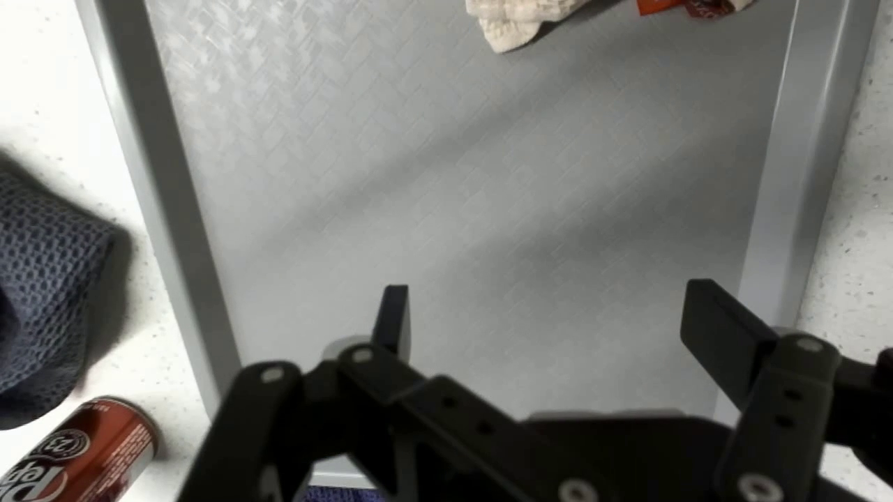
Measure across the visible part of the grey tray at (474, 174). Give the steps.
True size ~ 30.3 cm
Opposite edges: (143, 209), (823, 209)
Size in pixels = 823 - 143 = 680 px
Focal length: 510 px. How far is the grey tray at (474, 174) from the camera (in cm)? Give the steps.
Distance = focal length * true size / size in pixels = 510 * 30.3 / 680 = 22.7 cm
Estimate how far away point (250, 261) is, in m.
0.27
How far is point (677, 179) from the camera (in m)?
0.23
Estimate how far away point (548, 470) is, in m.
0.07
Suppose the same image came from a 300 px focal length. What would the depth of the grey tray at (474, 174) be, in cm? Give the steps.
Distance = focal length * true size / size in pixels = 300 * 30.3 / 680 = 13.4 cm
